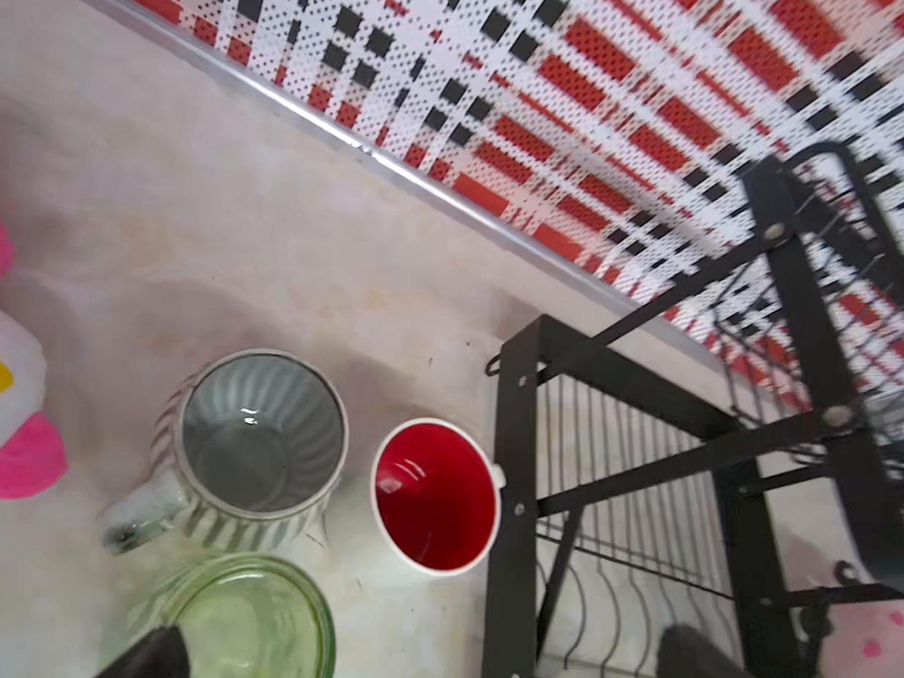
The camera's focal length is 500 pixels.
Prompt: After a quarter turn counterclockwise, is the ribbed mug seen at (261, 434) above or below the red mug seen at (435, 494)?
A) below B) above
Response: A)

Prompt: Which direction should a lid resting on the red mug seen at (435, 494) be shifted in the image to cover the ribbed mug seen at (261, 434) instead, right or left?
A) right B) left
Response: B)

